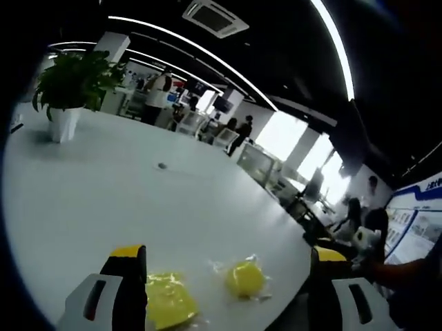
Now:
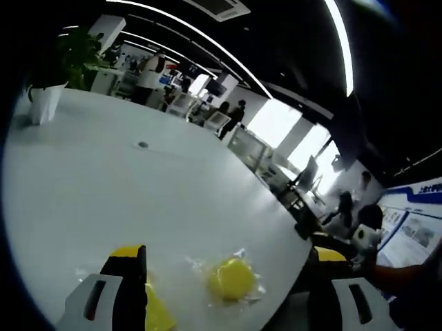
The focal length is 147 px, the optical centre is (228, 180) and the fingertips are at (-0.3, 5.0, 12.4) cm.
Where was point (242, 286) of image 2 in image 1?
[254, 284]
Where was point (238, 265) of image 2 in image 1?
[251, 267]
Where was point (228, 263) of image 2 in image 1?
[242, 265]
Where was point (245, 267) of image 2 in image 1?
[257, 269]
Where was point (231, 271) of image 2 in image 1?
[245, 271]
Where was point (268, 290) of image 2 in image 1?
[277, 290]
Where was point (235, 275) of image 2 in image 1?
[248, 275]
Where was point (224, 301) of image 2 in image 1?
[239, 297]
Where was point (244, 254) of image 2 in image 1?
[256, 258]
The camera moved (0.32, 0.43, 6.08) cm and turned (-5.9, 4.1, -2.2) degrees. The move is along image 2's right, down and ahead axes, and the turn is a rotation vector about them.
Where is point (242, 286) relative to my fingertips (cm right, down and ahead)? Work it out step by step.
In image 1: (254, 284)
Lens distortion: too large to triangulate
Estimated depth: about 19.8 cm
Right of the camera: about 2.3 cm
Down from the camera: about 17.9 cm
Offset = (right, down, depth) - fingertips = (2.3, 17.9, 19.8) - (-0.3, 5.0, 12.4) = (2.6, 12.9, 7.4) cm
Would closing now pinch that exact spot? no
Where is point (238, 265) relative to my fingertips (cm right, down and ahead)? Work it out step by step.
In image 1: (251, 267)
Lens distortion: too large to triangulate
Estimated depth: about 23.2 cm
Right of the camera: about 1.8 cm
Down from the camera: about 15.3 cm
Offset = (right, down, depth) - fingertips = (1.8, 15.3, 23.2) - (-0.3, 5.0, 12.4) = (2.1, 10.3, 10.8) cm
Would closing now pinch that exact spot? no
